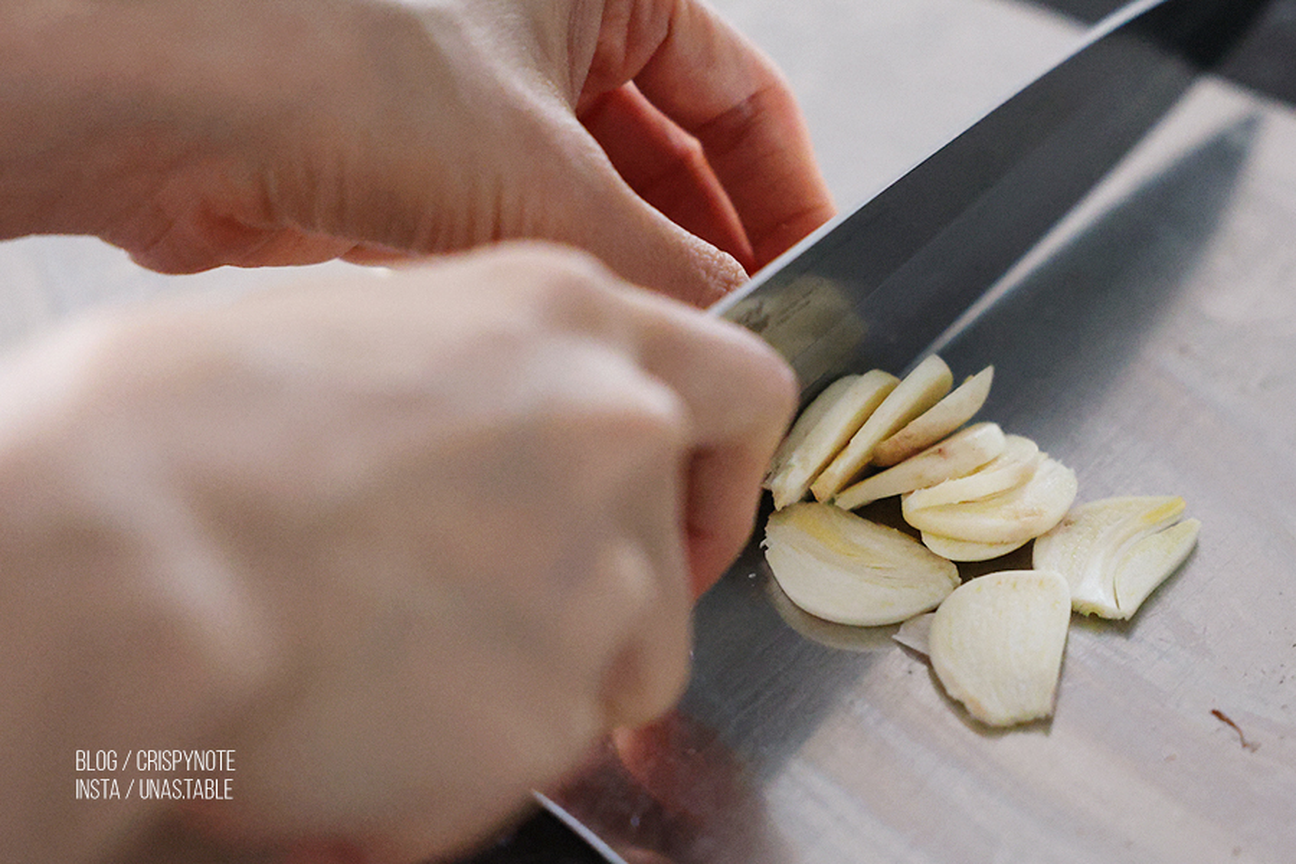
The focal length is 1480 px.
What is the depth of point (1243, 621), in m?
0.193
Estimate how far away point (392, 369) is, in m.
0.119
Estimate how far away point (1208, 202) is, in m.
0.260
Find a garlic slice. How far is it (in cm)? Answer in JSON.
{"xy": [853, 566], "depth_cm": 19.3}
